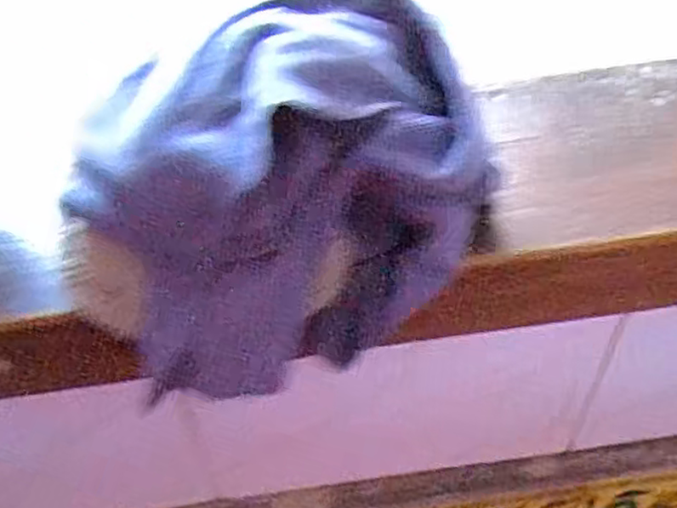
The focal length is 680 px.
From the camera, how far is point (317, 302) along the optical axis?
21.5 cm

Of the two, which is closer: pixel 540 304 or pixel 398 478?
pixel 540 304

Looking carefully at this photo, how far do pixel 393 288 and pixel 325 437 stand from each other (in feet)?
0.53

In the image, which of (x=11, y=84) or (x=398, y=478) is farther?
(x=11, y=84)

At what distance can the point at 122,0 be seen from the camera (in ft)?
4.39

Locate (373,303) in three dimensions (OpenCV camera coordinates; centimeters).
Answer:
(1.2, 1.6, 22.6)

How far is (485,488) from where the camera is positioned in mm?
391

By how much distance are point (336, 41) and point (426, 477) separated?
273 millimetres

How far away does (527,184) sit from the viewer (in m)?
0.26

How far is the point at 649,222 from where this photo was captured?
9.83 inches

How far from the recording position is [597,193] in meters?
0.26

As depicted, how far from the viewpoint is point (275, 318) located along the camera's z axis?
21.0 centimetres

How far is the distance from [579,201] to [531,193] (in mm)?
18

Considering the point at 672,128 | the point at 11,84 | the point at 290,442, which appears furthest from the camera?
the point at 11,84

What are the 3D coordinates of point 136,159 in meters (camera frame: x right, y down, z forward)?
(-0.061, -0.028, 0.204)

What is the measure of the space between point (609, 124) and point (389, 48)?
127 mm

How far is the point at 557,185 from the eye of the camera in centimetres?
26.4

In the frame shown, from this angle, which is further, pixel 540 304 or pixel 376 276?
pixel 540 304

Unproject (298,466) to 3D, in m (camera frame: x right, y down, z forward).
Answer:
(-0.022, 0.117, 0.373)

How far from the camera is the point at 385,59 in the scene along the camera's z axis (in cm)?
20.8

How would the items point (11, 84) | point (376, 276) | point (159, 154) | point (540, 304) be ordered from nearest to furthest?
point (159, 154) → point (376, 276) → point (540, 304) → point (11, 84)

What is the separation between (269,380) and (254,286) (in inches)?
1.32

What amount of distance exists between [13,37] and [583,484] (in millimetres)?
1199
